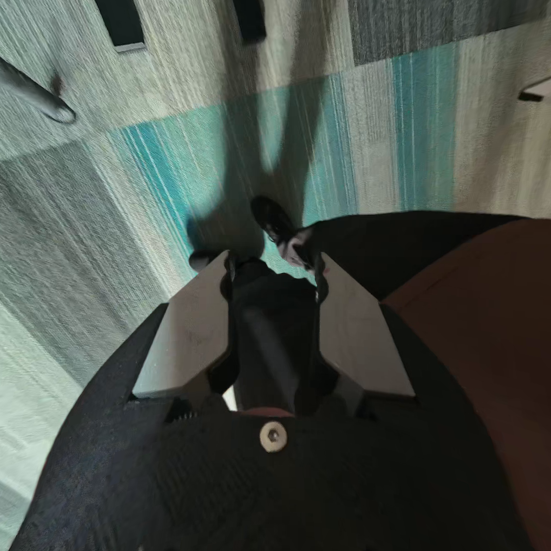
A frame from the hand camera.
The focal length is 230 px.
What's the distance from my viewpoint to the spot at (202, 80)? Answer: 70.1 centimetres
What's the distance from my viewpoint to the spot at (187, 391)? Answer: 6.3 centimetres
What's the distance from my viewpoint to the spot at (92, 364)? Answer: 89.1 centimetres
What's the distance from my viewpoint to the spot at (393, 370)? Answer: 6.7 centimetres
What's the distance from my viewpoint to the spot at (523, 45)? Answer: 96.9 centimetres
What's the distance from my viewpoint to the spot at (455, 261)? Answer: 22.0 centimetres
